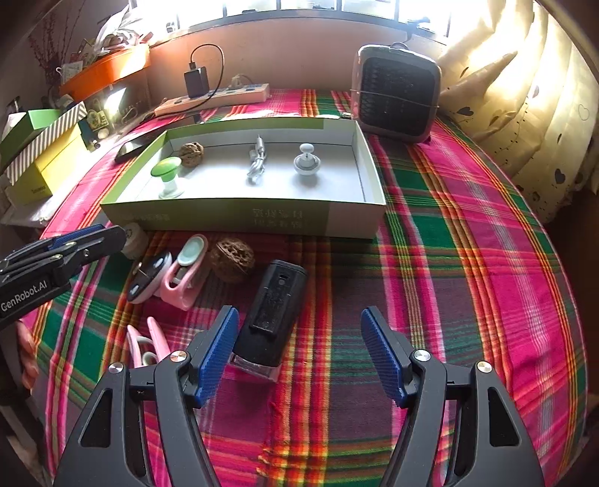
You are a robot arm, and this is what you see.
please estimate depth for the surface at x=268, y=93
Report lengths in inches. Reply in plain English.
Answer: Seen from the camera, the surface at x=268, y=93 lies at a depth of 15.8 inches.
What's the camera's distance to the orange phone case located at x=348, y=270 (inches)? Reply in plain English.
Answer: I don't see any orange phone case in this image.
Locate any box and estimate the distance from the camera (inches).
Answer: x=239, y=221, 6.3 inches
Please compute the straight-line distance between the surface at x=466, y=361 and the surface at x=195, y=328. Report lengths in inches. Reply in plain English.
Answer: The Euclidean distance from the surface at x=466, y=361 to the surface at x=195, y=328 measures 7.0 inches.
